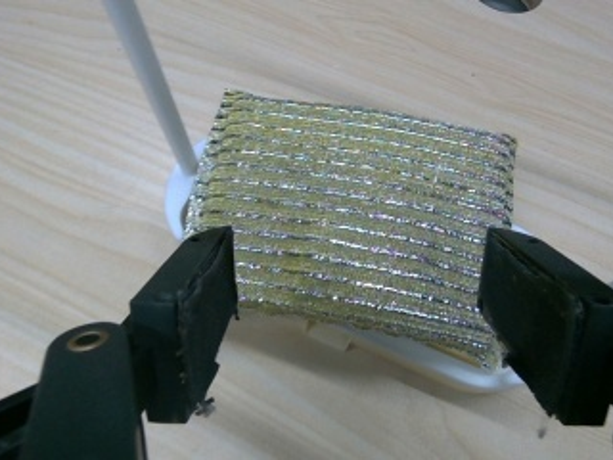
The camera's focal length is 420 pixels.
what depth is the spot at x=361, y=29 at
Use centimetres. Just the number.
=> 25.6
Can you measure the spot at x=445, y=238 to the glittery gold-and-silver striped scouring sponge seen at x=351, y=225 (centimetres)? Just the number.
=> 3.3
Please compute the straight-line distance between the spot at x=2, y=102 and the spot at x=280, y=424. Use centimetres. Just the number.
=> 22.0
How far does the camera sit from the glittery gold-and-silver striped scouring sponge seen at x=351, y=225 (centimetres)? Just the number.
=> 14.5
Which is the more distant of the spot at x=50, y=322 and the spot at x=2, y=102?
=> spot at x=2, y=102
quick check: the spot at x=246, y=60 or the spot at x=445, y=238 closer to cam?
=> spot at x=445, y=238
Quick one: depth of the spot at x=280, y=424 (centimetres)? Just the number.
=> 16.0
